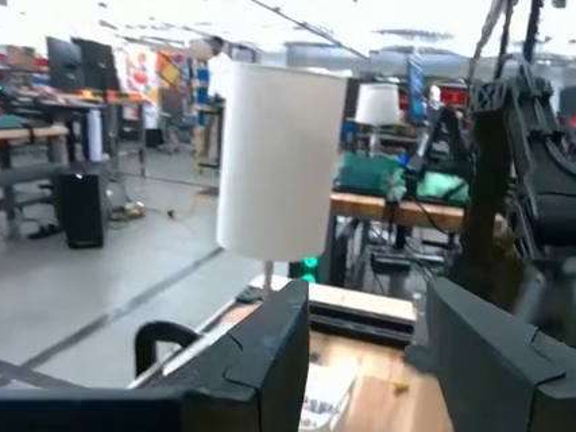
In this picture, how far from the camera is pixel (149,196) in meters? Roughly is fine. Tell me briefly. That's 5.2 m.
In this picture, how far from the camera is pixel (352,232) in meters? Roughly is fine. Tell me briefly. That's 2.7 m.
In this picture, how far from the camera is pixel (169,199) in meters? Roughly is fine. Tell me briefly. That's 5.1 m.
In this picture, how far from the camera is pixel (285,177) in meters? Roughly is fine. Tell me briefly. That's 0.6 m.
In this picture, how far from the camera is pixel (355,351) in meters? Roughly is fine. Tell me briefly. That's 0.7 m.
